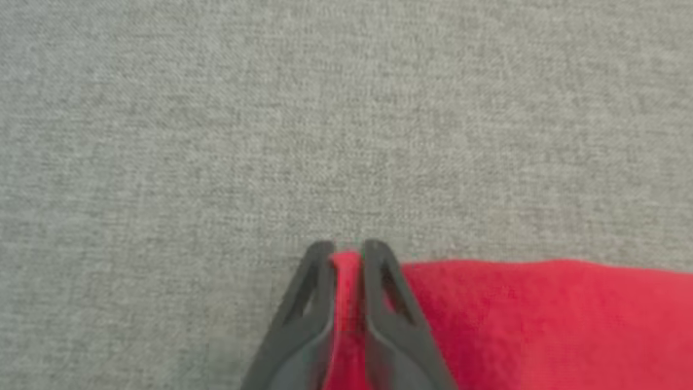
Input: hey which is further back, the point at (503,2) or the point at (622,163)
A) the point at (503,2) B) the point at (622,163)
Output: A)
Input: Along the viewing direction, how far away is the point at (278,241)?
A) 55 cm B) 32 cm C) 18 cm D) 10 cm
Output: D)
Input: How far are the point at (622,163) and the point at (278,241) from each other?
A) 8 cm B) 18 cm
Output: A)
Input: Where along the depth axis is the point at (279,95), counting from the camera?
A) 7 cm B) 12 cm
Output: B)
